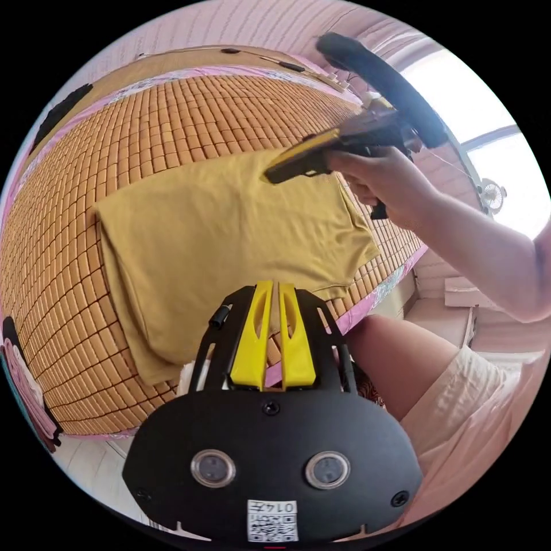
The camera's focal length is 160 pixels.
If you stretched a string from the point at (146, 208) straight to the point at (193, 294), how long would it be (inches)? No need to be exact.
6
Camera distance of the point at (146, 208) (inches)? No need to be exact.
7
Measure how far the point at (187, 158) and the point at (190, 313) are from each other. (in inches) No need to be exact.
9
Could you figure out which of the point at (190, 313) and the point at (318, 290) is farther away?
point at (318, 290)
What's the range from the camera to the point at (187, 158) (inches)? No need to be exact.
8
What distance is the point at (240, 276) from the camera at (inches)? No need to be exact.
8
